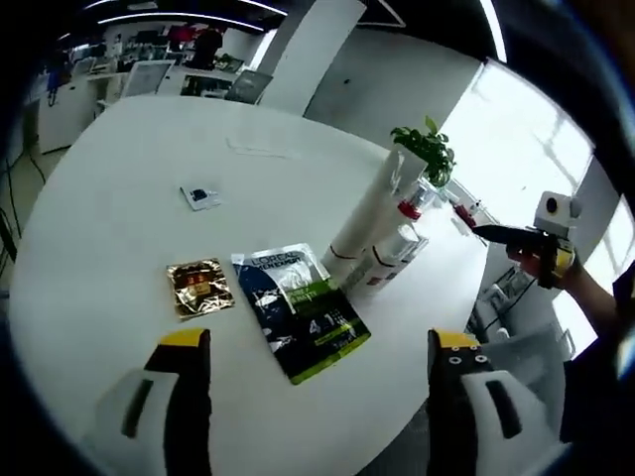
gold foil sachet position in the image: (199, 287)
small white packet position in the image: (199, 195)
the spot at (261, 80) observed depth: 1551 mm.
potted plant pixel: (425, 151)
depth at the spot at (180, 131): 385 mm.
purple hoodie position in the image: Not in this picture.
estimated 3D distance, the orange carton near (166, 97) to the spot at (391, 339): No orange carton in view.
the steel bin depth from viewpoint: Steel bin not found.
